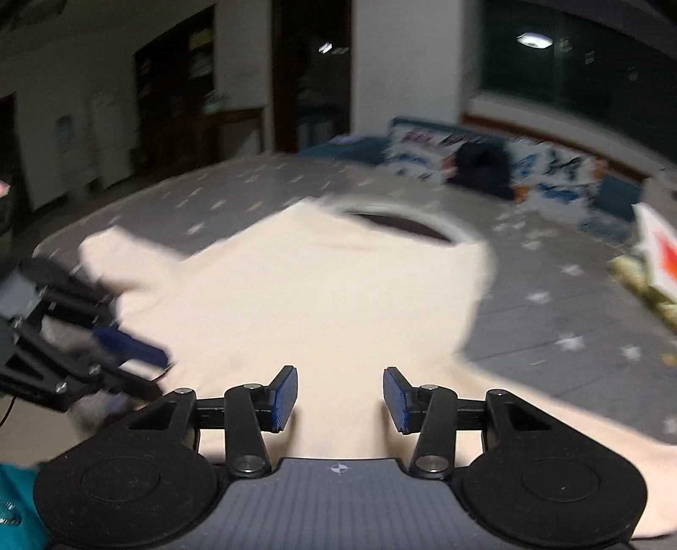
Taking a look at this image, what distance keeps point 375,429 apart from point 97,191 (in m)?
5.134

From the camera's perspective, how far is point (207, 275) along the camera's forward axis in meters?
0.302

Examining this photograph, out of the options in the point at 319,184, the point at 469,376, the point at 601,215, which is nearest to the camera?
the point at 469,376

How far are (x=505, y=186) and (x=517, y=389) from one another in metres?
1.412

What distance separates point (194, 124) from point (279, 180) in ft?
6.988

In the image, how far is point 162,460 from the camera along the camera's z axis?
0.052 m

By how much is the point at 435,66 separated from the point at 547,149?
92.0 cm

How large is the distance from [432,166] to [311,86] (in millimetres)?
2747

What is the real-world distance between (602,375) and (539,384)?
7.7 cm

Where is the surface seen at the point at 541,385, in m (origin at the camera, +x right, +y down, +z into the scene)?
(0.153, 0.067, 0.199)

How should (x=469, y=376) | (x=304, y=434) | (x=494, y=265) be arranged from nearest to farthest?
1. (x=304, y=434)
2. (x=469, y=376)
3. (x=494, y=265)

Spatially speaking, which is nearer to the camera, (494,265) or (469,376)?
(469,376)

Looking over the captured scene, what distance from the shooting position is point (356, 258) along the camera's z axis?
13.41 inches

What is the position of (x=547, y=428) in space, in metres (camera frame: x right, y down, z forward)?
(0.053, 0.034, 0.063)

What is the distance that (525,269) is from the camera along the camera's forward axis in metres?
0.336

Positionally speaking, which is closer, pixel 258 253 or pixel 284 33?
pixel 258 253

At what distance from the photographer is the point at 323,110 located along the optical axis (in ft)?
10.470

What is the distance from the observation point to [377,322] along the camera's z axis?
257 millimetres

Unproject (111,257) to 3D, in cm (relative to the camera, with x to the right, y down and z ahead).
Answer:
(-27.9, -4.8, 30.7)

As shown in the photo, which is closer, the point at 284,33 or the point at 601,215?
the point at 601,215

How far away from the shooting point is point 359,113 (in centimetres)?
206.3

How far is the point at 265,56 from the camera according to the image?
7.109 ft

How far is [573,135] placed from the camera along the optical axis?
1.616 meters
